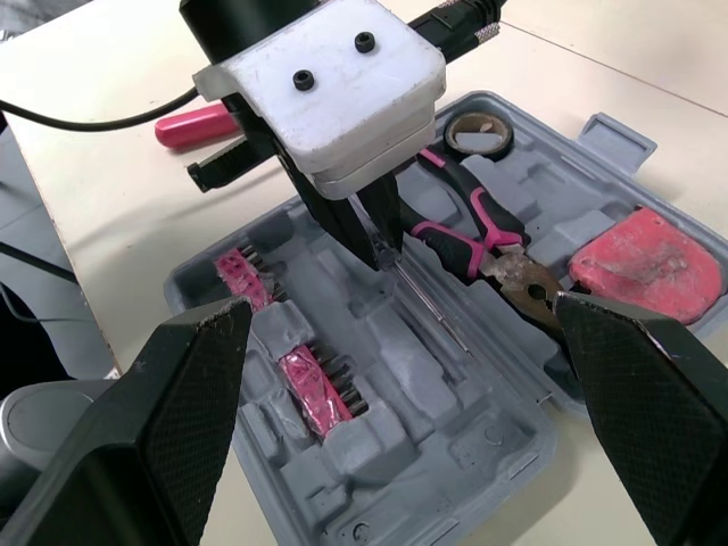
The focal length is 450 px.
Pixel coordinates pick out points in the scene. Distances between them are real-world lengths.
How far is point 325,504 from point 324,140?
15.5 cm

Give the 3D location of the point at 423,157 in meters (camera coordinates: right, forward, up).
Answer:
(0.040, 0.288, 0.081)

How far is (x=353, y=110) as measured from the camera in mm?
112

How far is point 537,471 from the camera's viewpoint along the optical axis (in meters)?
0.180

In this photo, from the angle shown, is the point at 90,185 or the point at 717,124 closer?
the point at 717,124

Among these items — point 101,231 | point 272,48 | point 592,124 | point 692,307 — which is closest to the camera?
point 272,48

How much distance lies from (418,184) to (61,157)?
0.320 meters

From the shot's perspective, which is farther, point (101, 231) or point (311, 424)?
point (101, 231)

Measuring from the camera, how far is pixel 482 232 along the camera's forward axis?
0.819 feet

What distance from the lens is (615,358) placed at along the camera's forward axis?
0.079m

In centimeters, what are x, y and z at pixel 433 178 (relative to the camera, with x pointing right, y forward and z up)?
(4.5, 28.3, 6.7)

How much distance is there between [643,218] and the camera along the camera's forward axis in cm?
23.0

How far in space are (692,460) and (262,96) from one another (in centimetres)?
12.1

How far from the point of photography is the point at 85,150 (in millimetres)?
387

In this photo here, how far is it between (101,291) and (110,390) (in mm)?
276

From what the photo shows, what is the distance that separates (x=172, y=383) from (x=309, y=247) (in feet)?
0.701

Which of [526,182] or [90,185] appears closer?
[526,182]

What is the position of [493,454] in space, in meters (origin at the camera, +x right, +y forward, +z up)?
(0.055, 0.189, -0.072)

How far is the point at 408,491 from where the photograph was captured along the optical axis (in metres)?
0.190

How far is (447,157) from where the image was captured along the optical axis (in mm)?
287

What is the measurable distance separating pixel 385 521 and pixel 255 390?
0.290 ft

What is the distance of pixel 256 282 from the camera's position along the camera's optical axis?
25.7 centimetres

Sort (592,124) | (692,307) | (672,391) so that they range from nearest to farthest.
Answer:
1. (672,391)
2. (692,307)
3. (592,124)
